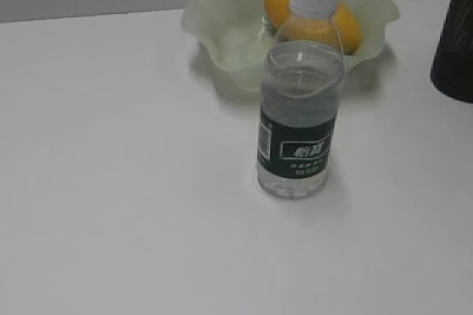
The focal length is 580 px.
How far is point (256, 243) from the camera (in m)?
0.45
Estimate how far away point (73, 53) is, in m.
0.63
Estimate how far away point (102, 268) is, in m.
0.44
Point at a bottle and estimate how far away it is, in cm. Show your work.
Pixel: (303, 70)
Opposite edges: (263, 79), (339, 88)
Apparent span = √((339 − 263)² + (88 − 79)²) = 77 px
True span ≈ 5.4 cm
Depth = focal length × true span / apparent span = 580 × 5.4 / 77 = 40.7 cm
